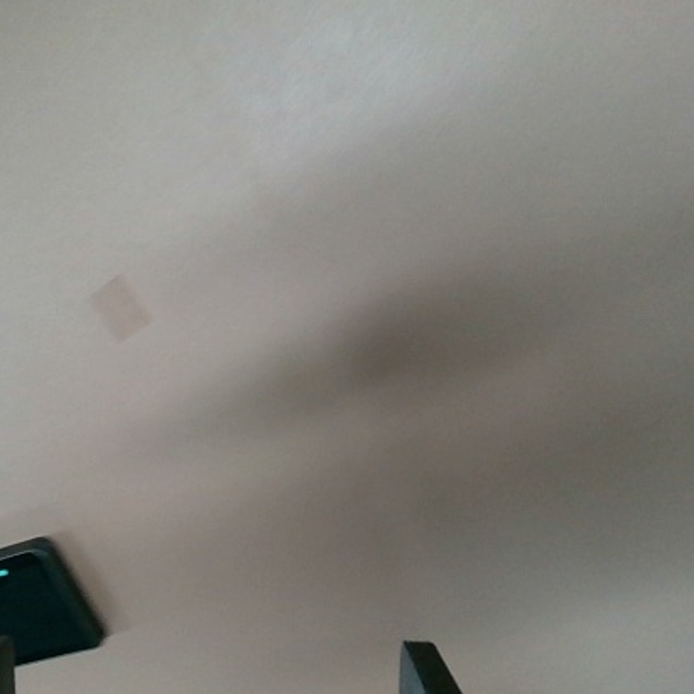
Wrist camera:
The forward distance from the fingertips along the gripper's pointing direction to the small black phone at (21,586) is 9.9in.
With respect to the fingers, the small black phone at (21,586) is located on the left.
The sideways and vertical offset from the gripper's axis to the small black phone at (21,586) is 5.4in left and 3.0in down.
